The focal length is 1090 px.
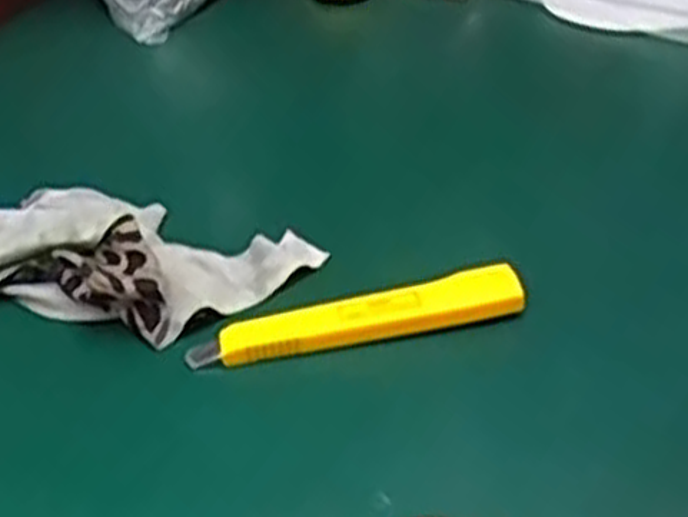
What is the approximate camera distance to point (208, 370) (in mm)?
403

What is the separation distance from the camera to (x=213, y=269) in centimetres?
44.2

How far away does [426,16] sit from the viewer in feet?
2.186

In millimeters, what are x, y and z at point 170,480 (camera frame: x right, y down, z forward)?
(-58, 75, 363)

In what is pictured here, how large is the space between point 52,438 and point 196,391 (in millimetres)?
53

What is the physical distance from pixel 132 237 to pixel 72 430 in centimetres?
8.2

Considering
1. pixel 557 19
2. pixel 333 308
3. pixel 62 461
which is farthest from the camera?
pixel 557 19

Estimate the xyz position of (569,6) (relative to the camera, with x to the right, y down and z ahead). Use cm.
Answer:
(13.1, -14.6, 64.3)

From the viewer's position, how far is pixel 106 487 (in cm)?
36.0

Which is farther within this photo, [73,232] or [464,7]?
[464,7]

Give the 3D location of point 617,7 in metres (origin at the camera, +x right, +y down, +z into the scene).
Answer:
(0.154, -0.141, 0.625)

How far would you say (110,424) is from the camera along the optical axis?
38.3 cm

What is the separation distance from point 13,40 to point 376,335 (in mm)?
417

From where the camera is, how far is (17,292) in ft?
1.465

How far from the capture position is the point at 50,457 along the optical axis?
1.218ft

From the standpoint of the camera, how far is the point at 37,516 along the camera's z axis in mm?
351

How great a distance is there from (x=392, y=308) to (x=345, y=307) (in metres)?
0.018

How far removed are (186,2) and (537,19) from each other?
0.209 meters

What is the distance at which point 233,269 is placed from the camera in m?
0.448

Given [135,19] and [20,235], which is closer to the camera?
[20,235]

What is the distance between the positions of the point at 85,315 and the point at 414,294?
0.433 feet

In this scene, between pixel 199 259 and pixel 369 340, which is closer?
pixel 369 340

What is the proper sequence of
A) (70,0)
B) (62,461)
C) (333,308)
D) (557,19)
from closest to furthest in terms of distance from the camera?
(62,461) → (333,308) → (557,19) → (70,0)
